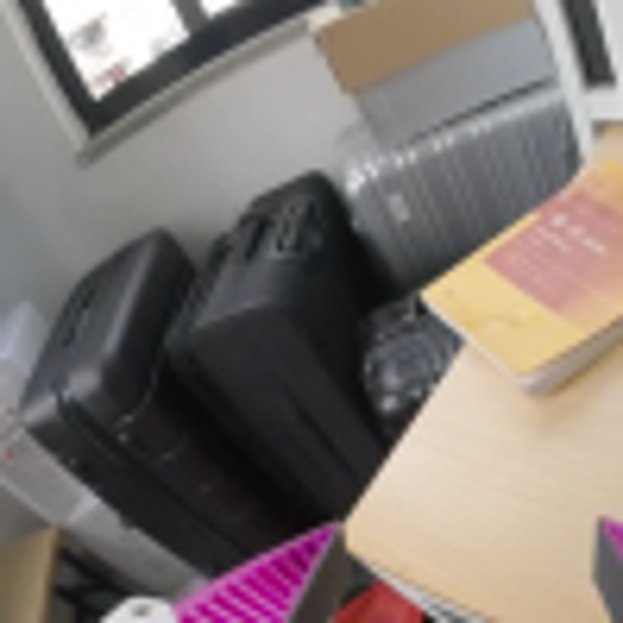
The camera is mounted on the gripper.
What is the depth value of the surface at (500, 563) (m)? 0.284 meters
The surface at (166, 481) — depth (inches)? 34.5 inches
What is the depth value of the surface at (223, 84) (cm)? 102.8 centimeters
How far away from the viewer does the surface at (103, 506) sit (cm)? 104.5 centimeters
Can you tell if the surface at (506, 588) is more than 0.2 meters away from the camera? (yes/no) yes
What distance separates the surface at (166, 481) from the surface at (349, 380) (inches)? 14.0 inches
